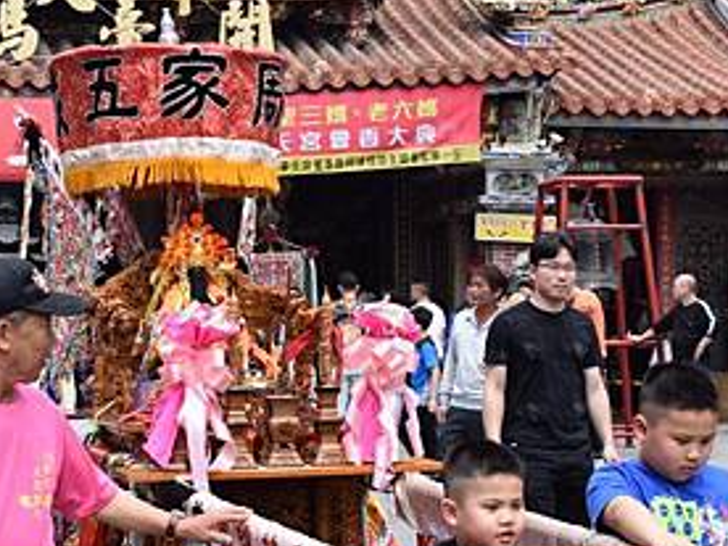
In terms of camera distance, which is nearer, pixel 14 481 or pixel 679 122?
pixel 14 481

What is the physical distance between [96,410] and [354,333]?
1092 millimetres

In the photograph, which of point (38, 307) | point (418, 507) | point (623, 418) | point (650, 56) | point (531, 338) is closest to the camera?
point (38, 307)

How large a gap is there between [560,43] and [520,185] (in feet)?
11.1

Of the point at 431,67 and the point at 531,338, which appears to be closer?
the point at 531,338

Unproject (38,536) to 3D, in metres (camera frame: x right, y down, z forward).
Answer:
(-0.74, 0.60, 3.89)

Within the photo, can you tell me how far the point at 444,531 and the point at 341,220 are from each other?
12.6 meters

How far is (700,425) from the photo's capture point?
3990 mm

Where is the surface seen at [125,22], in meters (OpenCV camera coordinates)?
(-2.02, -2.12, 14.78)

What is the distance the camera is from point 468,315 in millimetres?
8702

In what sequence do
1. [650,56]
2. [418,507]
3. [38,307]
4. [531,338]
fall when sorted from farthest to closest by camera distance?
[650,56] → [531,338] → [418,507] → [38,307]

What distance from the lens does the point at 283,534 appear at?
4.19 m

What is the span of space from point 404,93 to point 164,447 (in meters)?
9.62

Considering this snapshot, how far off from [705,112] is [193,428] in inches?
463

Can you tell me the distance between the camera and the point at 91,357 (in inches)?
262

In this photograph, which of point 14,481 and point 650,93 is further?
point 650,93

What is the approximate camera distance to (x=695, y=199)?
1812 cm

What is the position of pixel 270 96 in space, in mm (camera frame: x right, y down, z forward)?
(-341, -642, 6343)

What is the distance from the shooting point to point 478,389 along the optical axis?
8.47m

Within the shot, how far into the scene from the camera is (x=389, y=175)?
17362 millimetres

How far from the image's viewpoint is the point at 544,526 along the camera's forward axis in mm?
4268

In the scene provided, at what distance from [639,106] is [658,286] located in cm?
254

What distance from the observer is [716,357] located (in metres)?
17.9
